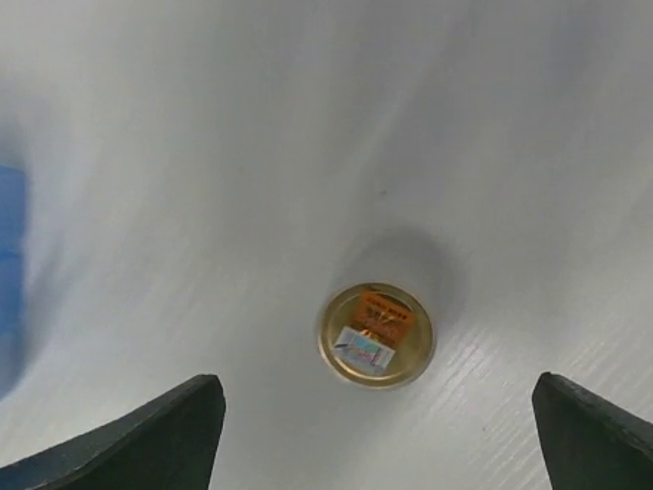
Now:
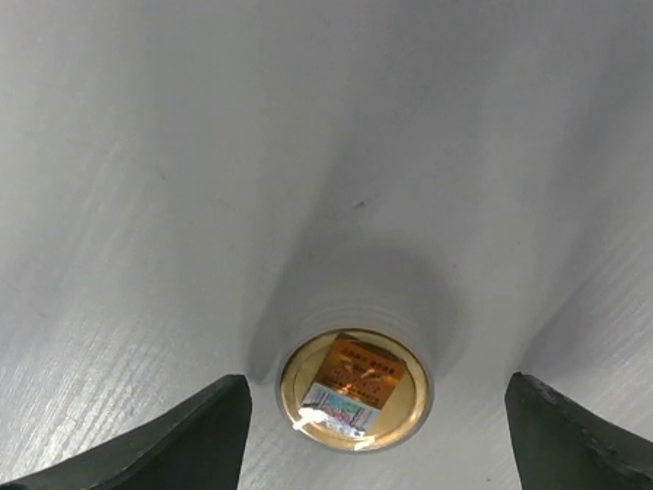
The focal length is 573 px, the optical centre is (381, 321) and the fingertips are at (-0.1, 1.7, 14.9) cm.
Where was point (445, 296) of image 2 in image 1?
[446, 265]
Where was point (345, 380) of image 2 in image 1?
[369, 324]
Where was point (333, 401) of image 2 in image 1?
[358, 343]
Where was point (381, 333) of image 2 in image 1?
[398, 287]
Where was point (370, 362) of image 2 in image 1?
[388, 309]
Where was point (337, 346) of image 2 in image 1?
[363, 296]
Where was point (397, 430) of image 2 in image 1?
[407, 370]
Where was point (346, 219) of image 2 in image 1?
[373, 204]
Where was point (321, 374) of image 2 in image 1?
[350, 319]
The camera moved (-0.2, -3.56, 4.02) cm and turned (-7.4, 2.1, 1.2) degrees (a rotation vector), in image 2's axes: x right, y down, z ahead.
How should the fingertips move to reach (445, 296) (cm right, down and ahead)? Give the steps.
Same point in image 1: (446, 265)
Lens distortion: small
Corrected for the turn = (446, 265) rotated by (7.4, -2.1, -1.2) degrees = (424, 188)
Parallax in y = 188 - 296 = -108 px
Pixels from centre = 188 - 321 = -133 px
Depth = (focal length * move down - pixels from centre * move ahead) / parallax = (573 * (-3.56) - (-133) * 4.02) / (-108) = (-2039.88 - (-534.66)) / (-108) = -1505.22 / (-108) = 13.9 cm
Right of the camera = (x - centre x) * depth / focal length = (445 - 381) * 13.9 / 573 = 1.6 cm
Down from the camera = (y - centre y) * depth / focal length = (296 - 321) * 13.9 / 573 = -0.6 cm
From the fingertips = (right, down, depth) - fingertips = (1.6, -0.6, 13.9) - (-0.1, 1.7, 14.9) = (1.7, -2.3, -1.0) cm
Between the fingers? no
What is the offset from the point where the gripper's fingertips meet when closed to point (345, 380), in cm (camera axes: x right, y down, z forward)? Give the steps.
Same point in image 1: (369, 324)
Lens distortion: small
Corrected for the turn = (369, 324) rotated by (7.4, -2.1, -1.2) degrees = (347, 250)
Parallax in y = 250 - 380 = -130 px
Pixels from centre = 250 - 321 = -71 px
Depth = (focal length * move down - pixels from centre * move ahead) / parallax = (573 * (-3.56) - (-71) * 4.02) / (-130) = (-2039.88 - (-285.42)) / (-130) = -1754.46 / (-130) = 13.5 cm
Right of the camera = (x - centre x) * depth / focal length = (345 - 381) * 13.5 / 573 = -0.8 cm
Down from the camera = (y - centre y) * depth / focal length = (380 - 321) * 13.5 / 573 = 1.4 cm
From the fingertips = (right, down, depth) - fingertips = (-0.8, 1.4, 13.5) - (-0.1, 1.7, 14.9) = (-0.7, -0.3, -1.4) cm
Between the fingers? maybe
